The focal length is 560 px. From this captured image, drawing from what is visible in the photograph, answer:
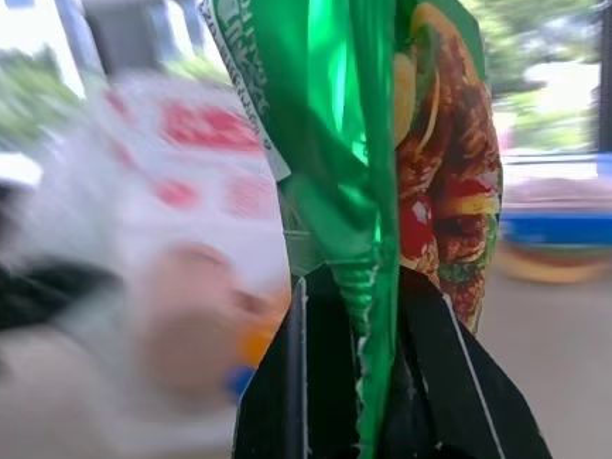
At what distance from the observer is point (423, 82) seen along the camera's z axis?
112 millimetres

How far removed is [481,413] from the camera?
6.3cm

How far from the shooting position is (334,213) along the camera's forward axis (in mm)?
68

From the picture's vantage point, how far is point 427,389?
0.064 m

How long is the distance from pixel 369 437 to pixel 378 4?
0.049m

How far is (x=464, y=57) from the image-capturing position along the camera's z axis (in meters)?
0.122

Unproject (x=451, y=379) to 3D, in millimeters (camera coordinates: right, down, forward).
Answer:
(17, 17, 65)

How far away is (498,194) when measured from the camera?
0.456 ft

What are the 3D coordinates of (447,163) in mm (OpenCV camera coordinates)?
(32, -15, 127)

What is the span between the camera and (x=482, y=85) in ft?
0.423

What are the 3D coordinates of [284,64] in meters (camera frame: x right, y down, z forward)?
(-0.003, -0.020, 0.069)

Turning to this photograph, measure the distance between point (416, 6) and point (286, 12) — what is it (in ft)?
0.139

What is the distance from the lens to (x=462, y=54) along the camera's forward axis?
0.121 meters

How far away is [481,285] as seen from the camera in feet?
0.479
